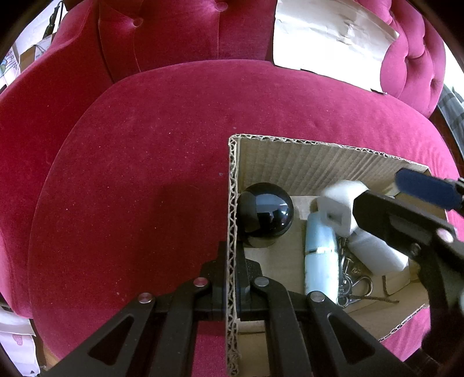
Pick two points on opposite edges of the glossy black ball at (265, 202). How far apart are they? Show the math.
Physical size: about 3.4 cm
Opposite edges: (265, 182), (265, 238)
Size in pixels = 238 - 182 = 56 px
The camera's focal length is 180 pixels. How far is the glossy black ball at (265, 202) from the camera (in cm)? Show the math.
Depth = focal length * physical size / size in pixels = 180 * 3.4 / 56 = 10.9 cm
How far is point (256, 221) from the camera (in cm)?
10.2
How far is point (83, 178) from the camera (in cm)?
16.4
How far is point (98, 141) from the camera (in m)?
0.190
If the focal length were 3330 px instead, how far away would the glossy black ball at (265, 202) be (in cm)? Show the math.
Depth = focal length * physical size / size in pixels = 3330 * 3.4 / 56 = 202.2 cm
